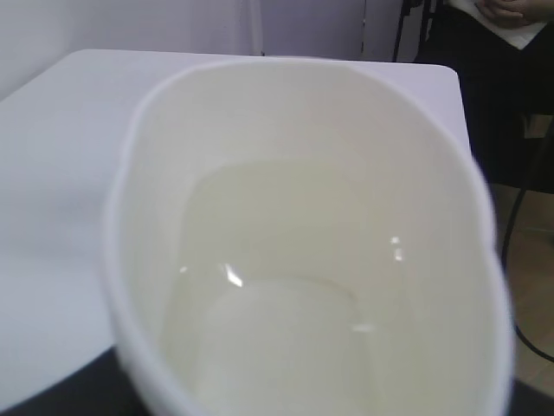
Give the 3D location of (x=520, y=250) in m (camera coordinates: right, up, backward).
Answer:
(0.771, -0.180, -1.360)

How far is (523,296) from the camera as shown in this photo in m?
1.23

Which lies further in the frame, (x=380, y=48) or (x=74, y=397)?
(x=380, y=48)

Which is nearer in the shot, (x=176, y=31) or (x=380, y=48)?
(x=176, y=31)

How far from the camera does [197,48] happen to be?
1.21 meters

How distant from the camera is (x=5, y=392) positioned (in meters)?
0.27

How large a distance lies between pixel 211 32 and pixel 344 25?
2.447 feet

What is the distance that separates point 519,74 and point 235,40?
90.2 cm

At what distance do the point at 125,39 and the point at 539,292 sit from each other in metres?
1.28

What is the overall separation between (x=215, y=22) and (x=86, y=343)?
1201 millimetres

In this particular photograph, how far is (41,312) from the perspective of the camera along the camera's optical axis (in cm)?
31.6

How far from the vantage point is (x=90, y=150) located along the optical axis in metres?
0.48

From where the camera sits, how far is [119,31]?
2.787 feet

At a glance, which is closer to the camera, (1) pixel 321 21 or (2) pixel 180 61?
(2) pixel 180 61

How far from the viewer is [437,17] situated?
1.27m

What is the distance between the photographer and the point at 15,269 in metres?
0.35

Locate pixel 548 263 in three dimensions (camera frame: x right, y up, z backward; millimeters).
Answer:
(832, -212, -1318)

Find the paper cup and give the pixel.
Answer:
[302, 260]
